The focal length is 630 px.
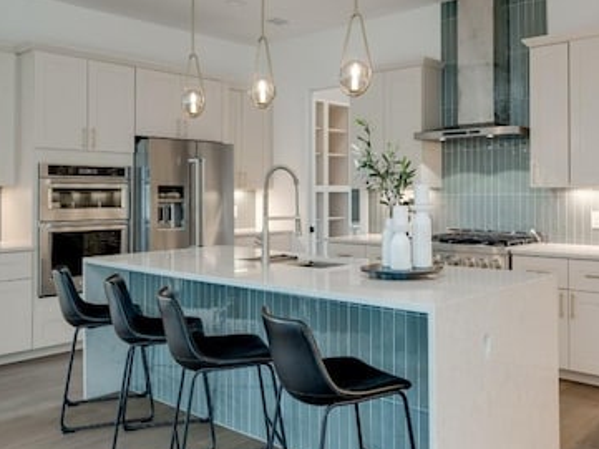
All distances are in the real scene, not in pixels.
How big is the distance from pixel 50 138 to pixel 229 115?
1837mm

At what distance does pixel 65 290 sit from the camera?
3552 mm

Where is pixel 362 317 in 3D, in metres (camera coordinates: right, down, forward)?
(0.28, 0.41, 2.81)

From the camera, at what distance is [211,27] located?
6.35 meters

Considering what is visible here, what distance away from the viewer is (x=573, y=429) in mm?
3290

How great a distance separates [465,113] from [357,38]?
5.34ft

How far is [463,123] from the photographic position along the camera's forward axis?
4870 mm

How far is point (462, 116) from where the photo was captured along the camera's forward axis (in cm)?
489

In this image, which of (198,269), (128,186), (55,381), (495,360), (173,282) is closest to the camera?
(495,360)

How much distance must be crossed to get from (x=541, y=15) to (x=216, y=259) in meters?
3.07

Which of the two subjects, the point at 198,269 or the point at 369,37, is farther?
the point at 369,37

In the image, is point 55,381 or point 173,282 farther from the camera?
point 55,381

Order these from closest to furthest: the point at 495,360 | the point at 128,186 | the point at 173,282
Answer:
the point at 495,360 < the point at 173,282 < the point at 128,186

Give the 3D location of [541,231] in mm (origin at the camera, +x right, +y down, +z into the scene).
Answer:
(1840, 51, 4653)

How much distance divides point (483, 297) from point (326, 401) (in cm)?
70

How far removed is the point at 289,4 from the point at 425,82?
1.41 metres

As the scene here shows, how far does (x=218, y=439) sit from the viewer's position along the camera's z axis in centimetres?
339

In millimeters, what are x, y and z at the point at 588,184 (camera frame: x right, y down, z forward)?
(1969, -270, 4132)

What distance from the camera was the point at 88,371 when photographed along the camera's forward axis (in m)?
4.10

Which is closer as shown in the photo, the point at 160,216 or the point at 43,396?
the point at 43,396

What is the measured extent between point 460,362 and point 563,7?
3.38m

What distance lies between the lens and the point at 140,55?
616cm

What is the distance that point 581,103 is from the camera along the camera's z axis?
4131 millimetres
